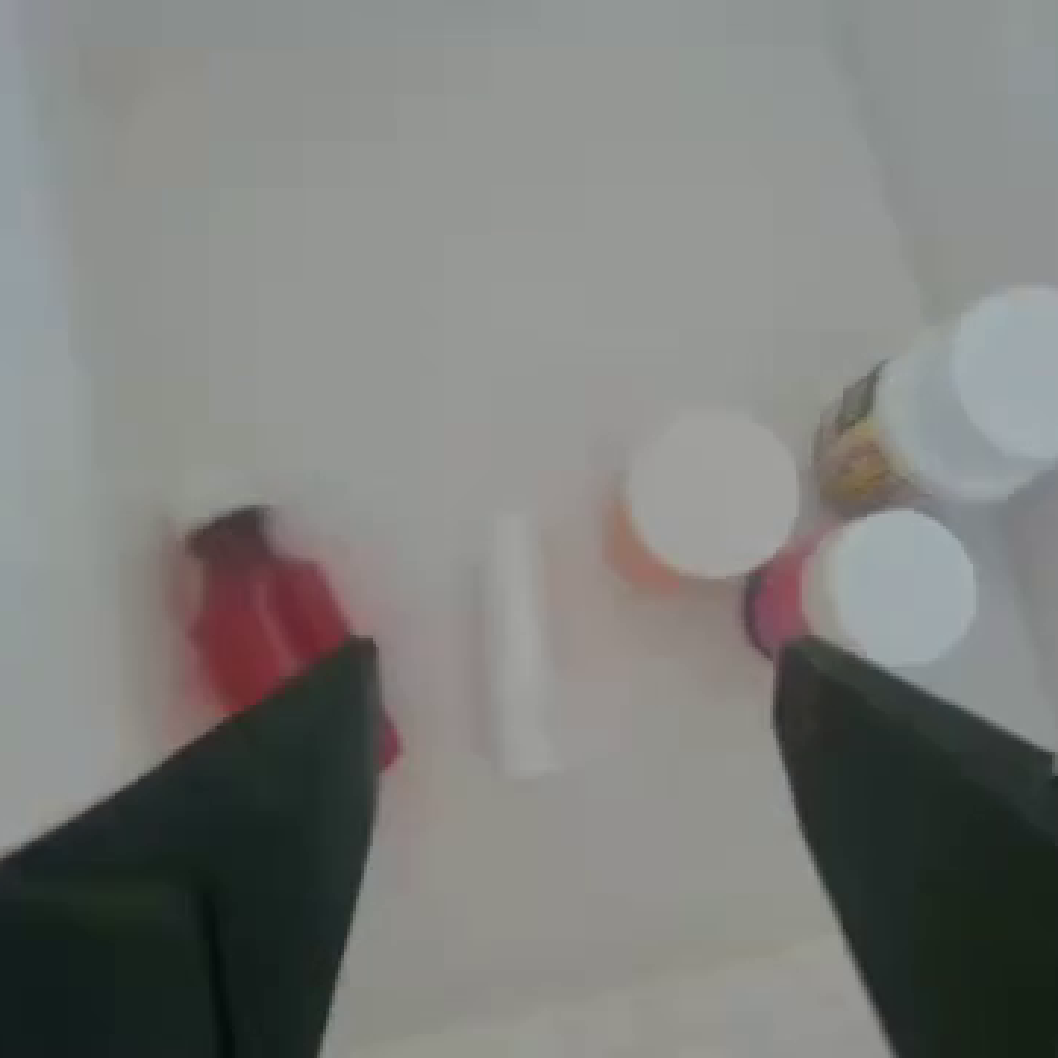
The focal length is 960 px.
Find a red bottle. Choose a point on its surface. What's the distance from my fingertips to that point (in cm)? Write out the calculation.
Where the fingertips would meet: pixel (585, 691), depth: about 10.9 cm
Red bottle: pixel (271, 618), depth: about 28.9 cm
Ahead = object depth - fingertip depth = 28.9 - 10.9 = 18.0 cm
Right of the fingertips: about -7.8 cm
Down from the fingertips: about 0.9 cm
Total distance = sqrt(ahead^2 + right^2 + down^2) = sqrt(18.0^2 + (-7.8)^2 + 0.9^2) = 19.6 cm
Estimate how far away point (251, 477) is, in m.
0.32
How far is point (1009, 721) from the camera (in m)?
0.31
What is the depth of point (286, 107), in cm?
34.0
